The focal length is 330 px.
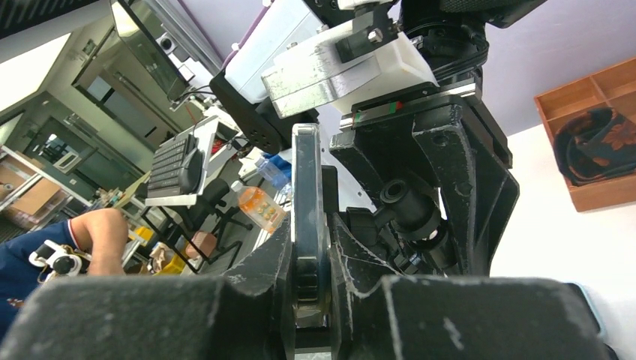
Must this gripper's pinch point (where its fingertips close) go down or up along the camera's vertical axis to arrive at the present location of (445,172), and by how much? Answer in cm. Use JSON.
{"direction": "up", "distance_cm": 2.1}

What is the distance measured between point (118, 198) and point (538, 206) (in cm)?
500.8

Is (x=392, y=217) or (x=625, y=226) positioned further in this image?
(x=625, y=226)

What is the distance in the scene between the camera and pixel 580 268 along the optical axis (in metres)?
0.430

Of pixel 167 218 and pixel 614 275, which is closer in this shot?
pixel 614 275

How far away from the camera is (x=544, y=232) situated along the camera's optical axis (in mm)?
494

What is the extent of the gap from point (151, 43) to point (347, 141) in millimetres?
595

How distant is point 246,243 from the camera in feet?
9.027

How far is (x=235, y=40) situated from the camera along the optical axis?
2.354ft

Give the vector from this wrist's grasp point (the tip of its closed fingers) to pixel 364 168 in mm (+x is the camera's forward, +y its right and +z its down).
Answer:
(40, 30, -24)

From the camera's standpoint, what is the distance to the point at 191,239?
3071mm

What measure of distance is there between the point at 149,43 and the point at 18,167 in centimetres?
317.3

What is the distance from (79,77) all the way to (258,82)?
589.9 cm

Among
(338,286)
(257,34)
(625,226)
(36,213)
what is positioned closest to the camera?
(338,286)

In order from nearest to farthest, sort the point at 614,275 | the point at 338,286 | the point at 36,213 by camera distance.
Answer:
the point at 338,286 < the point at 614,275 < the point at 36,213

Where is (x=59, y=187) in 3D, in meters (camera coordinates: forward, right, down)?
(2.909, -2.326, 0.055)

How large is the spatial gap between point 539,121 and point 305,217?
0.765 meters

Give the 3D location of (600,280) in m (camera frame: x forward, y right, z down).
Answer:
(0.408, 0.361, 0.126)

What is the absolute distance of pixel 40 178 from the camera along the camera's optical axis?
2.833m

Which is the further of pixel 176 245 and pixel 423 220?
pixel 176 245

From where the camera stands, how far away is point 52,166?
16.381 ft

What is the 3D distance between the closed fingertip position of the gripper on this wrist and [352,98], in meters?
0.072

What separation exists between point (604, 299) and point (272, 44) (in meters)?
0.486

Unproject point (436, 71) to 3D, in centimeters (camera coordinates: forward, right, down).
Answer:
(18.7, 7.0, -6.4)

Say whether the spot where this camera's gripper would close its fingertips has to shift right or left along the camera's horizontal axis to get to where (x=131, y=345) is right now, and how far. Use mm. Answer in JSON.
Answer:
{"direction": "left", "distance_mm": 16}

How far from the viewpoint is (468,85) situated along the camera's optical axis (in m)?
0.150

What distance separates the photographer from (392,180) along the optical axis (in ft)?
0.626
